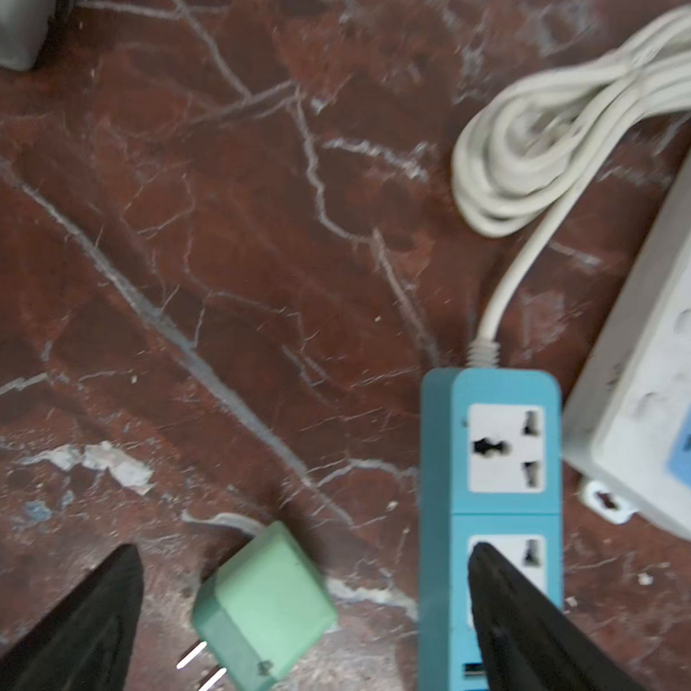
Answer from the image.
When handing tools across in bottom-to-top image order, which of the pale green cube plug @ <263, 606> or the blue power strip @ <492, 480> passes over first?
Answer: the pale green cube plug
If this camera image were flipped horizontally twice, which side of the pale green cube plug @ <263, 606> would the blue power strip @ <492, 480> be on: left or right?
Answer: right
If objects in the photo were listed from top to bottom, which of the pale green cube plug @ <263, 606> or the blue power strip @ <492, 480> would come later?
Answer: the pale green cube plug
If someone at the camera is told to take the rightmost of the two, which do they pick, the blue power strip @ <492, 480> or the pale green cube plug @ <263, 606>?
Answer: the blue power strip
